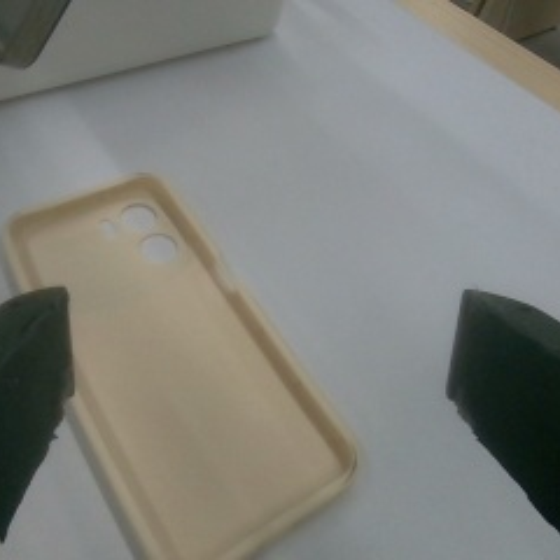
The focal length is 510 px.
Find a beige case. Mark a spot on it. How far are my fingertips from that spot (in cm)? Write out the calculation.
Where the fingertips would meet: at (256, 309), depth ≈ 11.2 cm
Beige case: at (218, 444), depth ≈ 18.6 cm
Ahead = object depth − fingertip depth = 18.6 − 11.2 = 7.4 cm
Right of the fingertips ≈ -0.8 cm
Down from the fingertips ≈ 5.4 cm
Total distance = √(ahead² + right² + down²) = √(7.4² + (-0.8)² + 5.4²) = 9.2 cm
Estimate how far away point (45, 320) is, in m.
0.085
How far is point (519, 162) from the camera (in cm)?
30.0
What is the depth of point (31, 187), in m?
0.248
